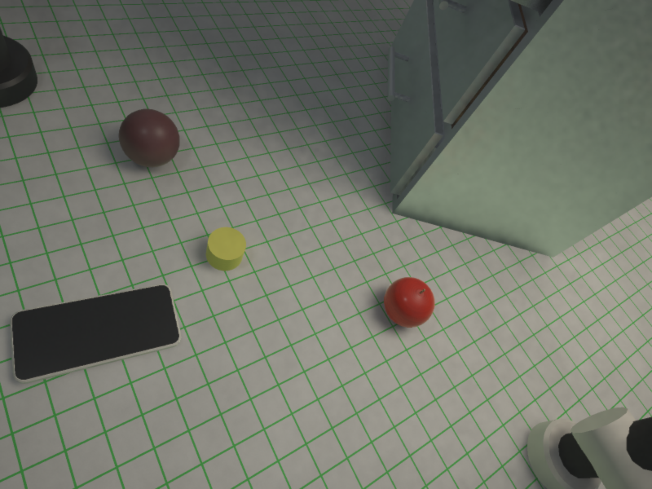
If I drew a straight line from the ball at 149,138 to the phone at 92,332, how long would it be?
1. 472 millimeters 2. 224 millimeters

2

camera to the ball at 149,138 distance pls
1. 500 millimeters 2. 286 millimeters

1

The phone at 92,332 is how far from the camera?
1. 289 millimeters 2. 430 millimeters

2

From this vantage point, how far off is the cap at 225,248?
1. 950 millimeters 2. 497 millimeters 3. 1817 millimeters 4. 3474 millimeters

2

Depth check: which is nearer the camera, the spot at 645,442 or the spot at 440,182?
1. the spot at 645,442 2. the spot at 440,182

1

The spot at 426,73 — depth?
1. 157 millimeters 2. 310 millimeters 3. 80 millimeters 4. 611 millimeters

4

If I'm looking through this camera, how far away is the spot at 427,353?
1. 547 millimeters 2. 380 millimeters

1

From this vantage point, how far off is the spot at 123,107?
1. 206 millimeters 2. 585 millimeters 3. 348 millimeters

2

